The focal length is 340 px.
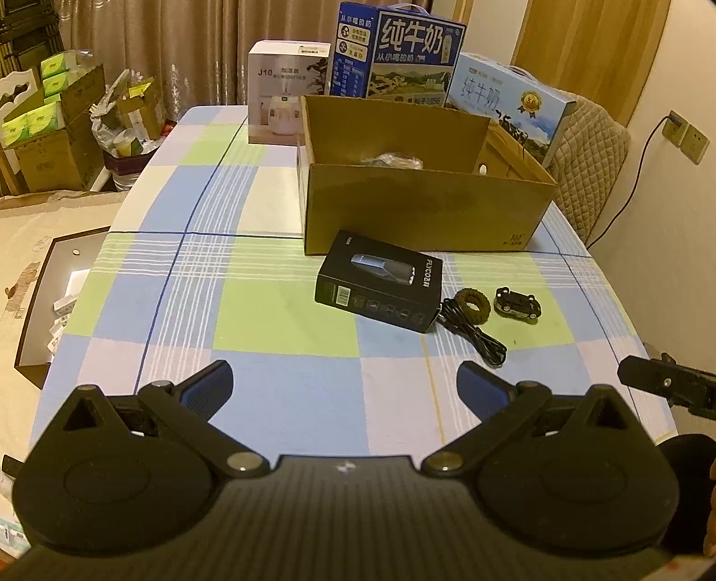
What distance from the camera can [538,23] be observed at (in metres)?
0.546

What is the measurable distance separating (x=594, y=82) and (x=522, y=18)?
0.296 m

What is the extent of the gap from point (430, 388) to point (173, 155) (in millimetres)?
566

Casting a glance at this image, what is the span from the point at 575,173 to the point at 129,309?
1105mm

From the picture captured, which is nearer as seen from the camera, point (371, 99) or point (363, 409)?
point (363, 409)

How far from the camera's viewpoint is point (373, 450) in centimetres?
27.4

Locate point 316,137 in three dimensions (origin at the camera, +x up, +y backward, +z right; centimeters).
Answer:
(24.3, -50.2, -6.5)

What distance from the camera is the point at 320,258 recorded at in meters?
0.417

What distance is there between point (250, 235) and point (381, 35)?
0.355 metres

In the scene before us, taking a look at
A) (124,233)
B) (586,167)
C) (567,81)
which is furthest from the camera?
(586,167)

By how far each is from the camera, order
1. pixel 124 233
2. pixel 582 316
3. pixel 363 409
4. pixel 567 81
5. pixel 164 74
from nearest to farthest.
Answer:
pixel 363 409 < pixel 124 233 < pixel 582 316 < pixel 567 81 < pixel 164 74

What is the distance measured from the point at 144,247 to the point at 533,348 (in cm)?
50.8

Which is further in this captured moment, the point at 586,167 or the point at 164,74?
the point at 164,74

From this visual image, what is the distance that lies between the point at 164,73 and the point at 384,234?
1.586 m

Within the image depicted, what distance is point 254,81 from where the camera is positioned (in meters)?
0.478

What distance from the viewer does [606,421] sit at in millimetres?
71

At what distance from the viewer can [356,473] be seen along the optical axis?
2.26 inches

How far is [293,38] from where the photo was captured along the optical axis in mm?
1190

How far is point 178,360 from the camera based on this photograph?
0.297 m

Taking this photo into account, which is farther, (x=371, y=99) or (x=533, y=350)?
(x=371, y=99)

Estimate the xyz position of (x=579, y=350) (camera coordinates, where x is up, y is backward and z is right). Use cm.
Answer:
(-8.2, -38.0, 29.5)

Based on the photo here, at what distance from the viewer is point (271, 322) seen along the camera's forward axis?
0.346 m

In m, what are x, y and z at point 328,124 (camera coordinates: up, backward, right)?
(0.258, -0.486, -0.045)
